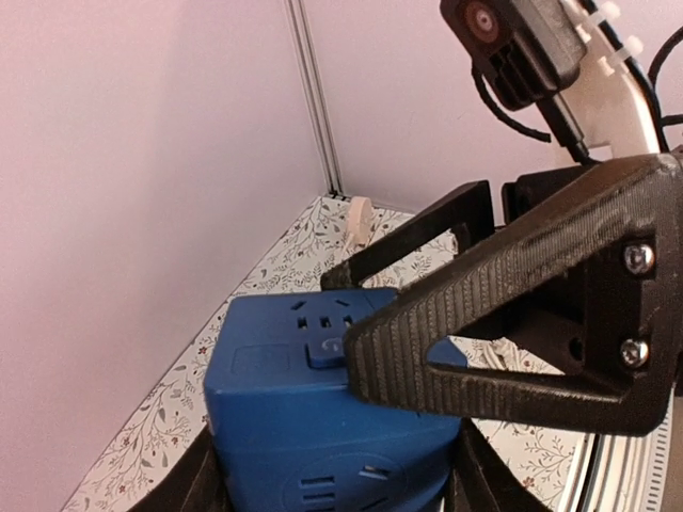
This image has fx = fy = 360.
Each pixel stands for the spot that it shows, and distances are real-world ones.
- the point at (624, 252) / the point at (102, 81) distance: 57 cm
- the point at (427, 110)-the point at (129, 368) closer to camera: the point at (129, 368)
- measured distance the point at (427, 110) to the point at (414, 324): 73 cm
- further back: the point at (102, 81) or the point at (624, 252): the point at (102, 81)
